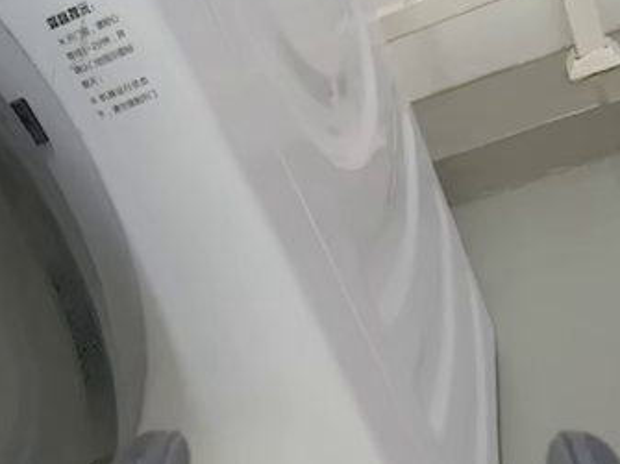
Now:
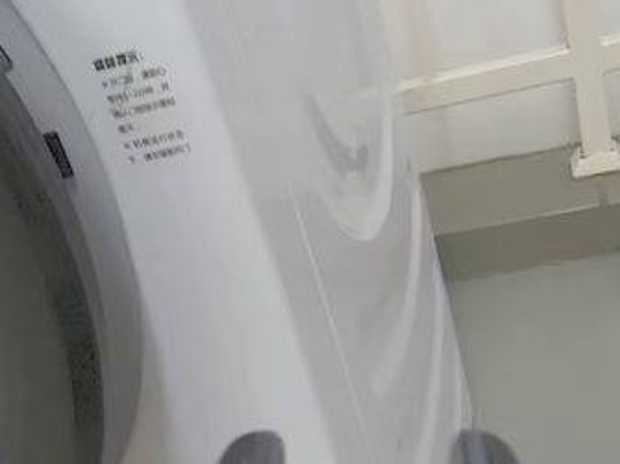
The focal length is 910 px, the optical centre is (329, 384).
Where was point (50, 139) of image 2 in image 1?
[18, 106]
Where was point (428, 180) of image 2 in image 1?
[420, 105]
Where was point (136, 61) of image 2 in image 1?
[89, 13]
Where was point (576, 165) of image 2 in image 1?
[572, 67]
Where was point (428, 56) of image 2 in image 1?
out of view
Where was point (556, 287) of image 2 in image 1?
[564, 195]
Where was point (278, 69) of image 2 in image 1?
[240, 5]
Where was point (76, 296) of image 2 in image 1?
[68, 261]
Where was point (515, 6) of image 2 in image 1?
out of view
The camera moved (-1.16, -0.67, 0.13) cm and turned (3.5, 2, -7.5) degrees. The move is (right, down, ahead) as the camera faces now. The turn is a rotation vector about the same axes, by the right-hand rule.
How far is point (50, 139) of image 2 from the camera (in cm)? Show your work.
In image 1: (18, 106)
Lens distortion: small
With the camera's turn undone = (18, 106) rotated by (-3.5, -2, 7.5) degrees = (23, 123)
Shift in x = 23 - 50 = -27 px
Pixels from centre = 23 - 329 = -306 px
Depth = (focal length * move right - pixels from centre * move ahead) / shift = (910 * (-1.16) - (-306) * 0.13) / (-27) = (-1055.6 - (-39.78)) / (-27) = -1015.82 / (-27) = 37.6 cm
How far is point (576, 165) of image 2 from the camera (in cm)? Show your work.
In image 1: (572, 67)
Lens distortion: small
With the camera's turn undone = (572, 67) rotated by (-3.5, -2, 7.5) degrees = (569, 162)
Shift in x = 569 - 576 = -7 px, too small to triangulate
Estimated depth: about 130.5 cm
